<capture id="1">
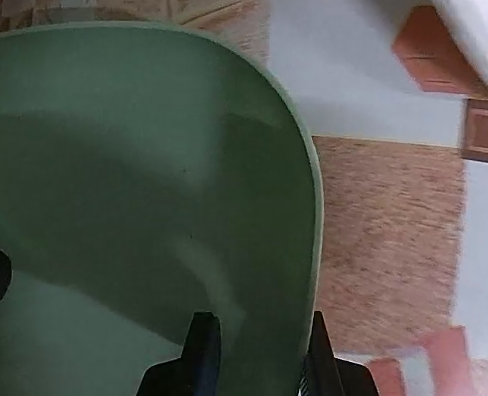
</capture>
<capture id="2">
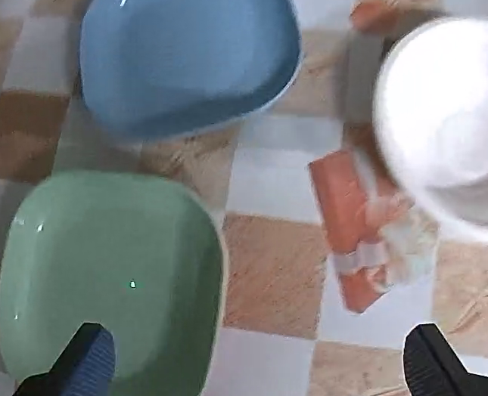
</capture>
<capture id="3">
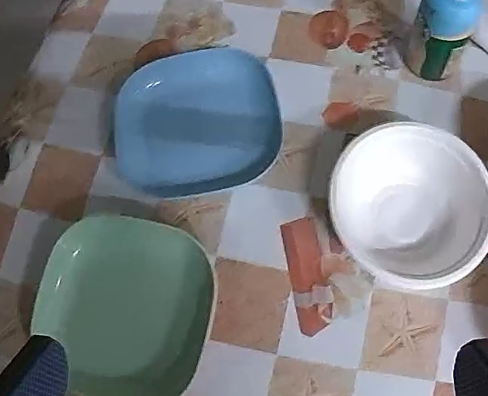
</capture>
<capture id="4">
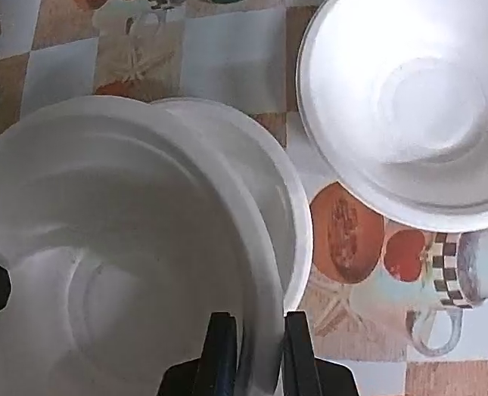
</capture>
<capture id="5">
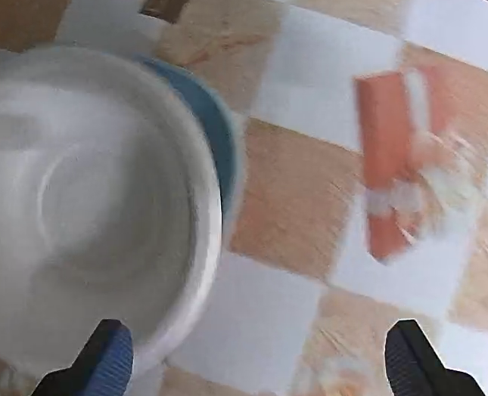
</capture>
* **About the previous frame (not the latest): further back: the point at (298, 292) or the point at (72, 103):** the point at (298, 292)
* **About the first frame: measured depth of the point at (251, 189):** 13.3 centimeters
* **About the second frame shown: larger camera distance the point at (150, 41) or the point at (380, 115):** the point at (150, 41)
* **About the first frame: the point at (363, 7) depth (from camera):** 13.6 centimeters
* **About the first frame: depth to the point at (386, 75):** 13.5 centimeters
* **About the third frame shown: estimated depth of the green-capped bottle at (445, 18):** 33.0 centimeters
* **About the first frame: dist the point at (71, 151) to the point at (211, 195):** 5.1 centimeters
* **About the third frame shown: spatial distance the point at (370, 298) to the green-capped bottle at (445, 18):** 23.4 centimeters
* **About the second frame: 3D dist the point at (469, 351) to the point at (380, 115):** 14.4 centimeters
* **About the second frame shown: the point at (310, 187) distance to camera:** 27.1 centimeters
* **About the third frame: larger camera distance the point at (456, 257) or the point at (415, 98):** the point at (415, 98)
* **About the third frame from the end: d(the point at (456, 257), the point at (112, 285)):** 26.6 centimeters
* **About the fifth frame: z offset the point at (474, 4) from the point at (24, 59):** 4.5 centimeters
